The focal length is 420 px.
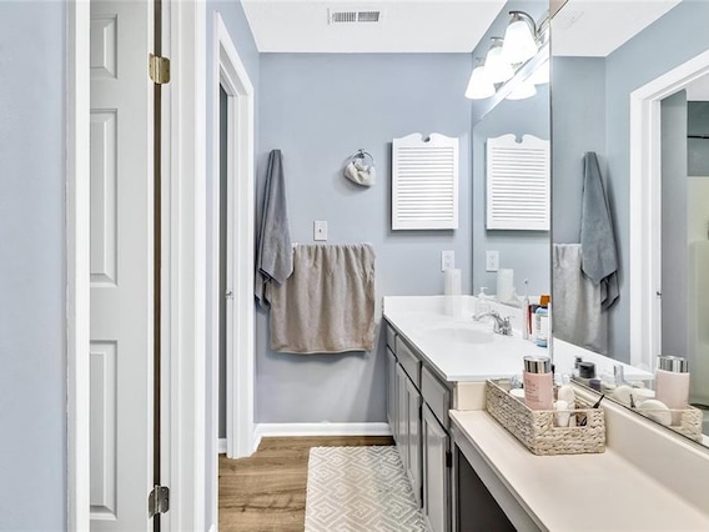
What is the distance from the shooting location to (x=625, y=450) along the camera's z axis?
1.01 metres

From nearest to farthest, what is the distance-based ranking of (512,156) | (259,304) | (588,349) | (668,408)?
1. (668,408)
2. (588,349)
3. (512,156)
4. (259,304)

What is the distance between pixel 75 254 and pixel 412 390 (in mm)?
1496

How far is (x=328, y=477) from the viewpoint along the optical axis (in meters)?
2.18

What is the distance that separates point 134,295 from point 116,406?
38cm

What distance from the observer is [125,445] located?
4.51 ft

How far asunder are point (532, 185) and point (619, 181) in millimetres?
784

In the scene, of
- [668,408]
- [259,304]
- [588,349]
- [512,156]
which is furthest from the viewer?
[259,304]

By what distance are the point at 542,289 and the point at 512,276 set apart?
32cm

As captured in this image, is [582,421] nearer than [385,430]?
Yes

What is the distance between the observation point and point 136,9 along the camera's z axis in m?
1.34

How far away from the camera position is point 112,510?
4.54 feet

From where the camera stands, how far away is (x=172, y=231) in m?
1.43

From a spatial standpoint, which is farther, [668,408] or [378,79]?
[378,79]

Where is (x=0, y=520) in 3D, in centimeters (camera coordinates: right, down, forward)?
(-53, 38, 61)

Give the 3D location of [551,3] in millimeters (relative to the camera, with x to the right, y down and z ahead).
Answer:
(670, -897, 1438)

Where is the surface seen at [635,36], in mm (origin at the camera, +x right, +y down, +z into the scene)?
(704, -574, 1061)

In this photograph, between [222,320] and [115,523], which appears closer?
[115,523]

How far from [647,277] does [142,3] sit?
5.52 ft

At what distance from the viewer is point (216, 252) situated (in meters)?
1.71

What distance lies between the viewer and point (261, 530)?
177cm

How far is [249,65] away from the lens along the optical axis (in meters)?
2.37

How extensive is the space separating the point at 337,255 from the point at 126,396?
150 centimetres
